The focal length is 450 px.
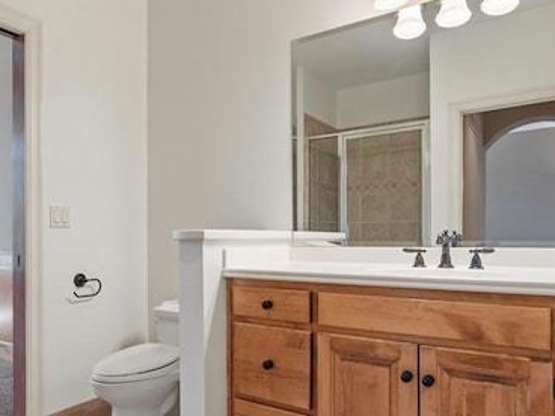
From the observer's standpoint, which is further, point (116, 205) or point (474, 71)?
point (116, 205)

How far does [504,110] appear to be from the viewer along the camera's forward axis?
6.21ft

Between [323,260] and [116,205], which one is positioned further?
[116,205]

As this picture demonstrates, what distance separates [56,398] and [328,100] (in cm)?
197

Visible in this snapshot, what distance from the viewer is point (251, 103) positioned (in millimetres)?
2375

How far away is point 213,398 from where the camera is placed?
64.5 inches

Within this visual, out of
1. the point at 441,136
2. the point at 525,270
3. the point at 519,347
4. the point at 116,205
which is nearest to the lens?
the point at 519,347

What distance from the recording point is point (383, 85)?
6.92ft

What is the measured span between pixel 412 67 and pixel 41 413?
2.32 meters

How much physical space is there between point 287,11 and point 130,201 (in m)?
1.33

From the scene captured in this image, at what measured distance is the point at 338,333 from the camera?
57.8 inches

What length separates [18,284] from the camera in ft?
6.63

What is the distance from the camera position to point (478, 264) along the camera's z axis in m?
1.75

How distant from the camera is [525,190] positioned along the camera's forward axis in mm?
1822

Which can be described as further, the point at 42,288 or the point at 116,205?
the point at 116,205

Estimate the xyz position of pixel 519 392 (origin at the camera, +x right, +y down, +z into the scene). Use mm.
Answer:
(622, 482, 1213)

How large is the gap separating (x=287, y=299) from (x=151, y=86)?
1.77 meters

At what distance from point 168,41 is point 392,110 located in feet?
4.66

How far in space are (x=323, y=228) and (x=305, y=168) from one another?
31cm

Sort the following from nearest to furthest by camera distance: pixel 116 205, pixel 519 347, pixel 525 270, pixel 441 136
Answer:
pixel 519 347 → pixel 525 270 → pixel 441 136 → pixel 116 205

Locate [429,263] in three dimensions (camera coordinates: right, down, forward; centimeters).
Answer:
(61, 23, 192)

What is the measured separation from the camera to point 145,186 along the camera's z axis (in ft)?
8.84

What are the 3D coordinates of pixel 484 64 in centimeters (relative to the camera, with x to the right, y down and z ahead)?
(82, -57, 193)
